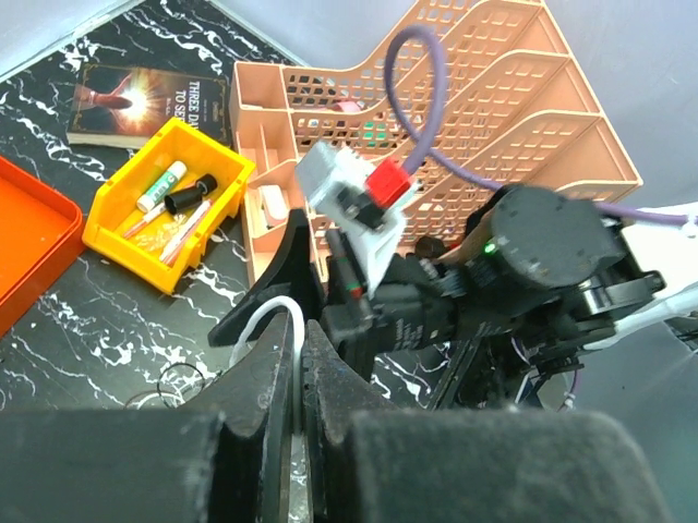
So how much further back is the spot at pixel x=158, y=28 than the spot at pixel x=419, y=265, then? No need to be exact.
414 millimeters
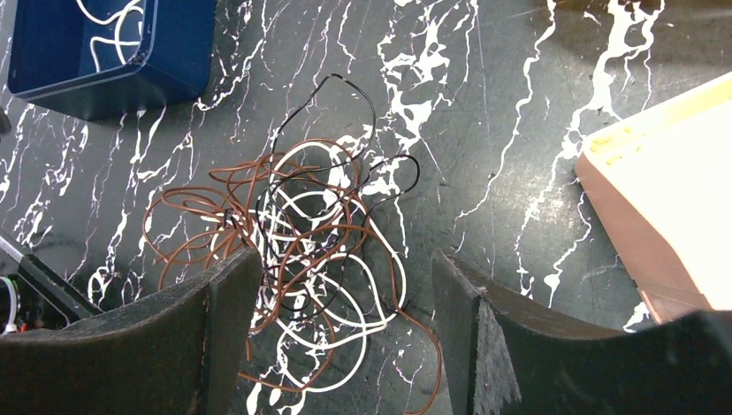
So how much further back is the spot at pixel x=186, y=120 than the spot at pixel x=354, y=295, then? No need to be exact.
82 millimeters
